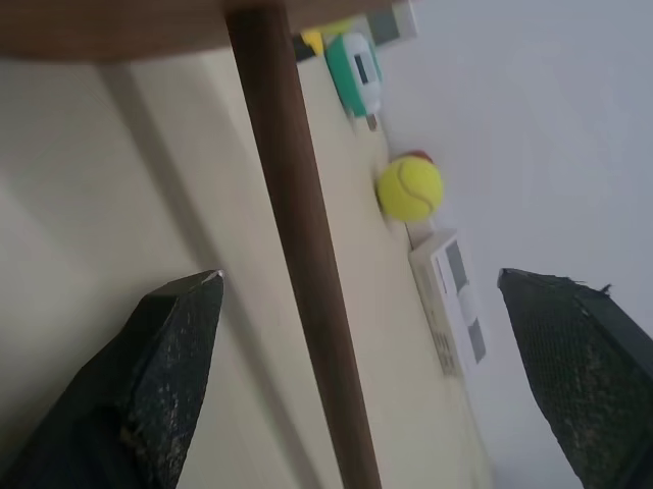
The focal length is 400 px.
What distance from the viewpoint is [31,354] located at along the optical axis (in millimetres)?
73

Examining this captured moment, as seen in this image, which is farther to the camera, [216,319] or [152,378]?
[216,319]

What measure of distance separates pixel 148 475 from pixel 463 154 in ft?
1.844

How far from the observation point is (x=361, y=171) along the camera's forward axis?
39.6 cm

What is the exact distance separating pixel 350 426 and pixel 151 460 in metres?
0.065

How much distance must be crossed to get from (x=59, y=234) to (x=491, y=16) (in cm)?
54.4

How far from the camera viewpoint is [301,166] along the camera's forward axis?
9.2 cm

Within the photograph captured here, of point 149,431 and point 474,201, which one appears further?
point 474,201

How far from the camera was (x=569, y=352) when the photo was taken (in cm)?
7.4

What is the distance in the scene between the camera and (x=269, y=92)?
0.285ft

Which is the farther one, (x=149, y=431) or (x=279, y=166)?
(x=279, y=166)

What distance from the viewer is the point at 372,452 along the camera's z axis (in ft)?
0.399

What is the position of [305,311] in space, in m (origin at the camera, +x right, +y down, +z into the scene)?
(-0.005, 0.017, 0.104)

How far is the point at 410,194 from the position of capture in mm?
385

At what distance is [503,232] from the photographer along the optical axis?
0.592 meters

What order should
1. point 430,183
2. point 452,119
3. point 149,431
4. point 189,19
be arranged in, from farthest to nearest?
point 452,119, point 430,183, point 189,19, point 149,431

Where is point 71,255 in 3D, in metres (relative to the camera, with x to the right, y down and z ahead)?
(-0.055, 0.002, 0.086)

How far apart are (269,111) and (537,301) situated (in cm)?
7.1

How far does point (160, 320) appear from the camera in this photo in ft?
0.229

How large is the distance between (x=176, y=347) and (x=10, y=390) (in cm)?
3.0

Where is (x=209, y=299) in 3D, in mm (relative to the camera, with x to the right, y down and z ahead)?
(-26, 12, 91)

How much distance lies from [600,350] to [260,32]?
3.46 inches

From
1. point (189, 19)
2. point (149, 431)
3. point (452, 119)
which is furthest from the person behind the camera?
point (452, 119)
